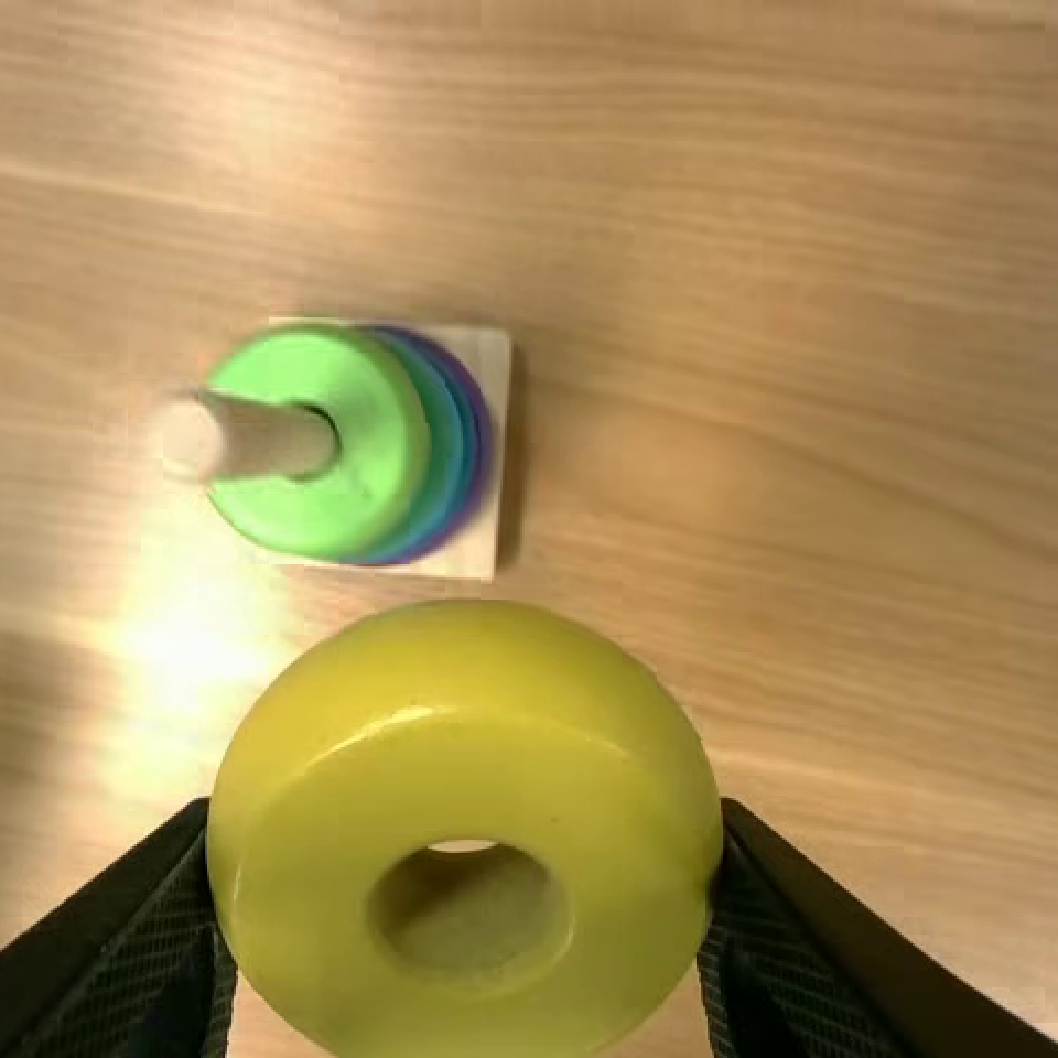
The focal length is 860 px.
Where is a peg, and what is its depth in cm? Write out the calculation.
Pixel: (272, 439)
Edge pixels: (243, 399), (252, 476)
Size in the image = √((252 − 243)² + (476 − 399)²) = 78 px
Physical size ≈ 1.2 cm
Depth = focal length × physical size ÷ size in the image = 860 × 1.2 ÷ 78 = 13.2 cm
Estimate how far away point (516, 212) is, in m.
0.30
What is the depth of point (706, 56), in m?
0.29
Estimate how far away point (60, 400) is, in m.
0.31
